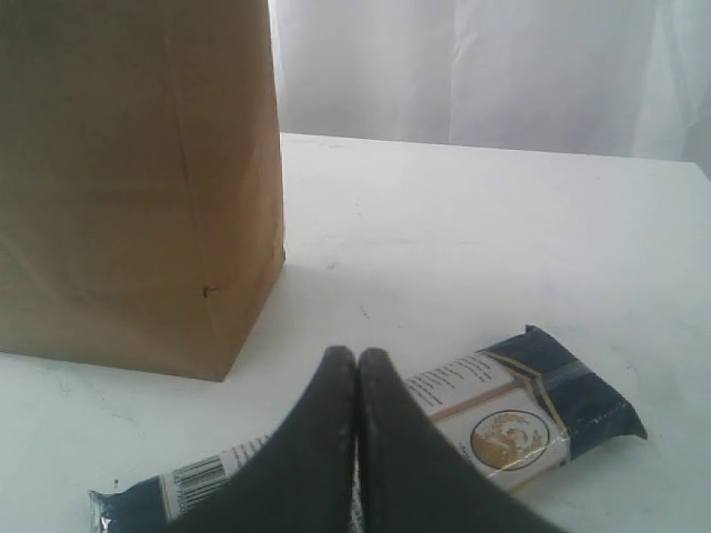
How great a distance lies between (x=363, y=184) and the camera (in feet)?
2.054

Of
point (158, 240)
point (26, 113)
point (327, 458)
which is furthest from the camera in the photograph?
point (158, 240)

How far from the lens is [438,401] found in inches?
12.41

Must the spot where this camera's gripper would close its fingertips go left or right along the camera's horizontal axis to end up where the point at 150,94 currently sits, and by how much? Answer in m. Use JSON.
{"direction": "left", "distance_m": 0.097}

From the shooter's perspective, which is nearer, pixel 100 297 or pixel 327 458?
pixel 327 458

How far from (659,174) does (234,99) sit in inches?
22.07

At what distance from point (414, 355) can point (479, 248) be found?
0.161 metres

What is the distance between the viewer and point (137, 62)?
0.254m

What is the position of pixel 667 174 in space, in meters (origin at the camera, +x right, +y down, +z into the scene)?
(0.371, -0.081, 0.656)

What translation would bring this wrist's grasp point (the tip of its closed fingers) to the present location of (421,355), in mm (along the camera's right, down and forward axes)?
(48, 48, 269)

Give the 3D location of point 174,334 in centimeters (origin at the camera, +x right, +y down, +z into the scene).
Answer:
(-11.3, 5.8, 34.8)

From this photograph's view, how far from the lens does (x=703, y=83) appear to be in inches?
27.56

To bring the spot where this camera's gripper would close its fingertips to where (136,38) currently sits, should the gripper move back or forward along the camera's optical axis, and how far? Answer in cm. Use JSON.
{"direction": "forward", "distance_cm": 12.8}

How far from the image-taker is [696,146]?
0.737 m

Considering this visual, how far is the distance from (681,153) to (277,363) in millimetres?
649

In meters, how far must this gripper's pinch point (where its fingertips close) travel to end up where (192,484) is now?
0.199

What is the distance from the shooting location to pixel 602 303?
1.455 ft

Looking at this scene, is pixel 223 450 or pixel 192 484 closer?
pixel 192 484

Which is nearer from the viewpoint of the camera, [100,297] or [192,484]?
[192,484]

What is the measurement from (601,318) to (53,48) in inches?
15.76

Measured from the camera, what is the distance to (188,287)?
1.072 feet

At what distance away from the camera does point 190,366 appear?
0.363m

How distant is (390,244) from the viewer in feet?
1.690

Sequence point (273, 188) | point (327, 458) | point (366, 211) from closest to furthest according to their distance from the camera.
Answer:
point (327, 458), point (273, 188), point (366, 211)

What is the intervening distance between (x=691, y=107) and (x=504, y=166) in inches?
10.58

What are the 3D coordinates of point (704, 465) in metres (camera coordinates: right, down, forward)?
(0.201, 0.128, 0.316)

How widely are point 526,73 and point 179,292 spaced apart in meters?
0.588
